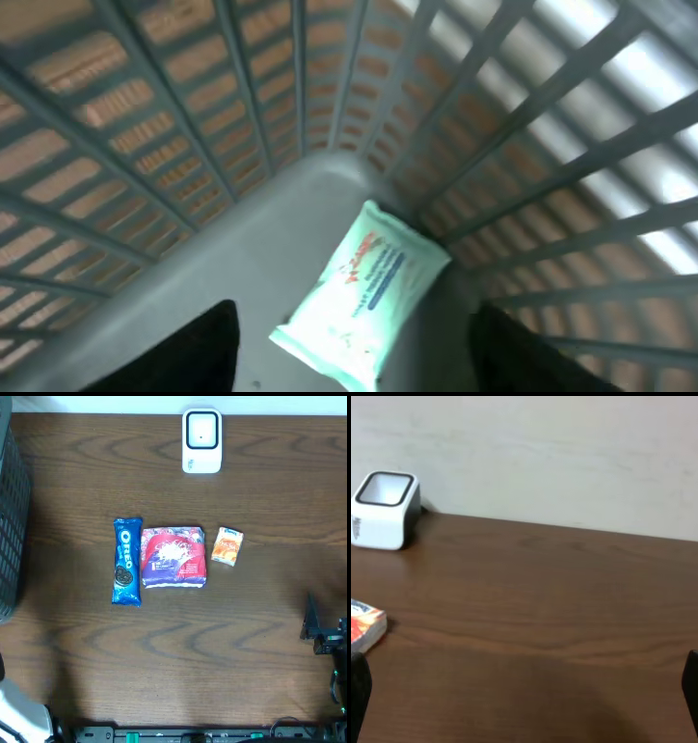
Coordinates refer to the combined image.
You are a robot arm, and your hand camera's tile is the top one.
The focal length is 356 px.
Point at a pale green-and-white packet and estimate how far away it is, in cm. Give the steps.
Location: (362, 293)
Endpoints: (317, 371), (413, 229)
Span in the image = √((413 − 317)² + (371 − 229)²) = 171 px
True span ≈ 12.5 cm
Depth = focal length × true span / span in the image = 356 × 12.5 / 171 = 26.0 cm
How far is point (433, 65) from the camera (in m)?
0.192
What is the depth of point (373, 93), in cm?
23.1
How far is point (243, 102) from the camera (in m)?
0.188
